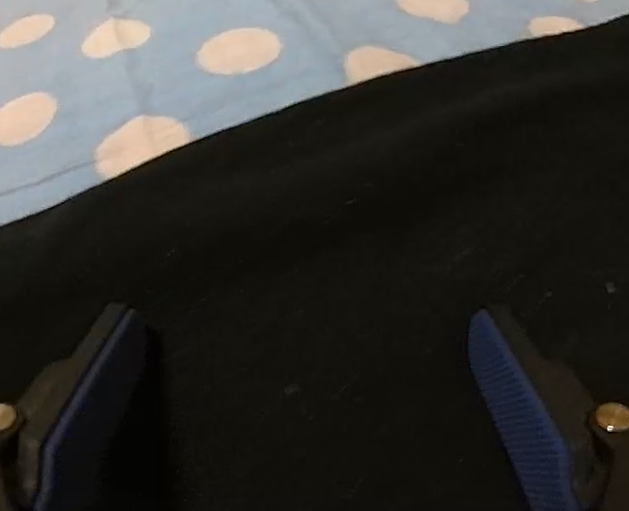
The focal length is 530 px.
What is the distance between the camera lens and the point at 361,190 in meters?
0.133

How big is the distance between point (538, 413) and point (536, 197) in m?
0.075

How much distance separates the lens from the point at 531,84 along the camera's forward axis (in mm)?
153

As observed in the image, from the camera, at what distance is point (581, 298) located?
4.81 inches

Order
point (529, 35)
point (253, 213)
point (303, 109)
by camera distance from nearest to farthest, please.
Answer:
point (253, 213), point (303, 109), point (529, 35)

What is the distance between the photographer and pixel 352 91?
0.155m

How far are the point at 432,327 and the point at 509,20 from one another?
0.152 meters

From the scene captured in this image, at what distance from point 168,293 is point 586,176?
0.121 meters

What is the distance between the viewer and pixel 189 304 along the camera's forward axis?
0.392 feet

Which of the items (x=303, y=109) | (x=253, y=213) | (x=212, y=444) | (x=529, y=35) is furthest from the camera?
(x=529, y=35)

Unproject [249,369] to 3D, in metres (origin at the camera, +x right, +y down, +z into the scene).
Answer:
(-0.014, 0.025, 0.113)

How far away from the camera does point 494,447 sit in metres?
0.103

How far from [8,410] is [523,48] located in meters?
0.185

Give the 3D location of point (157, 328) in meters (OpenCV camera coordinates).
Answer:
(-0.036, 0.018, 0.117)

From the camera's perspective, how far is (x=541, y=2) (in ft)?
0.682

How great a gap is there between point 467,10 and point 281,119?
112 mm

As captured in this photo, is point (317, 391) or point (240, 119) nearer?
point (317, 391)

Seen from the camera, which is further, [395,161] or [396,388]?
[395,161]

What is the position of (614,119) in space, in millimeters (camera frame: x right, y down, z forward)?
(101, -42, 150)

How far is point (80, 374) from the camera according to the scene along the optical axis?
8.7cm

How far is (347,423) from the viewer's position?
107 mm

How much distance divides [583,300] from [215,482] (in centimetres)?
9.8

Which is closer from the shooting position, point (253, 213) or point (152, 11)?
point (253, 213)
